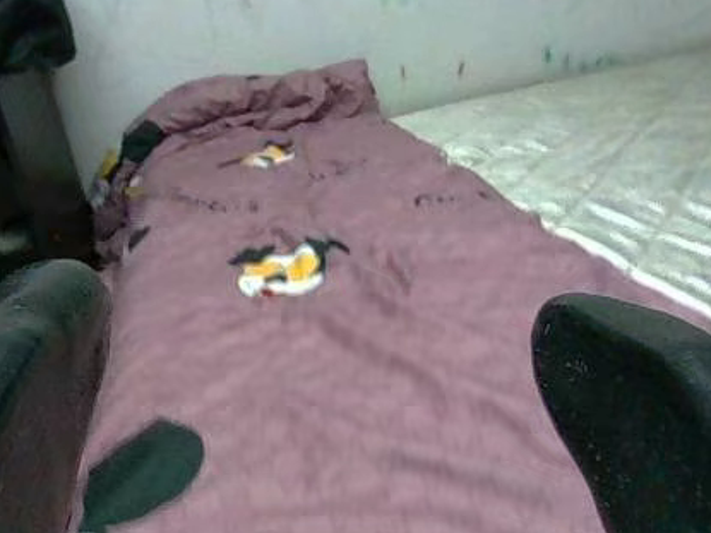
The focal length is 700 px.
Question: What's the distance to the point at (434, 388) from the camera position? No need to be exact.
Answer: 0.46 meters.

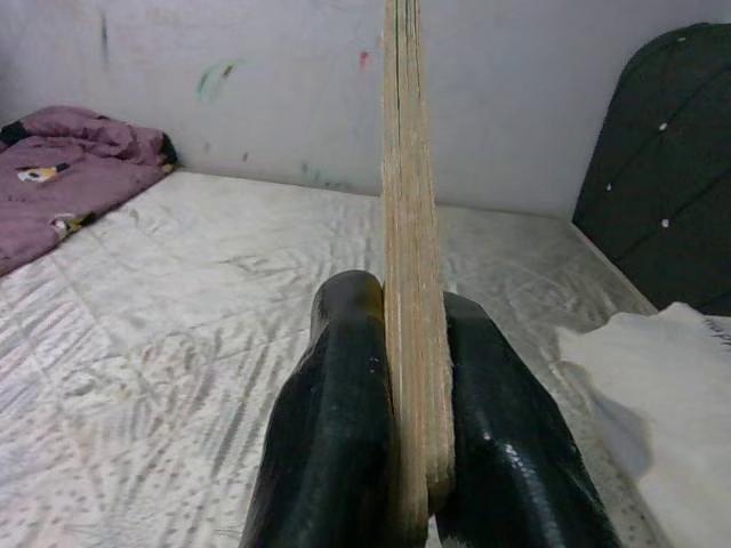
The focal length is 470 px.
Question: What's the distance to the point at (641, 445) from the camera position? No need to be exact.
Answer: 0.55 meters.

